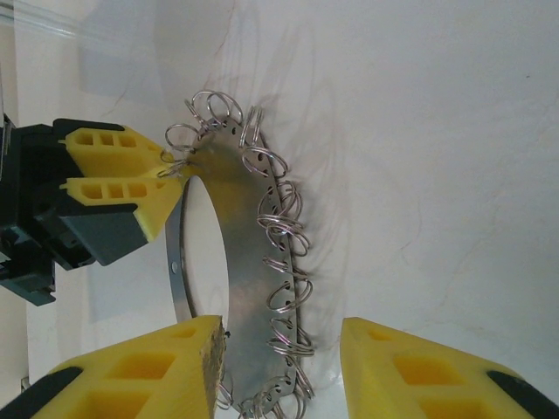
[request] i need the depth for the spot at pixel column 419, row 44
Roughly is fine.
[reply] 123 mm
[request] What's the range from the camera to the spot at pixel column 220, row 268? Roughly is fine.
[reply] 210 mm
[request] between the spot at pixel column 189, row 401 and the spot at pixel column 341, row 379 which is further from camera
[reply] the spot at pixel column 341, row 379
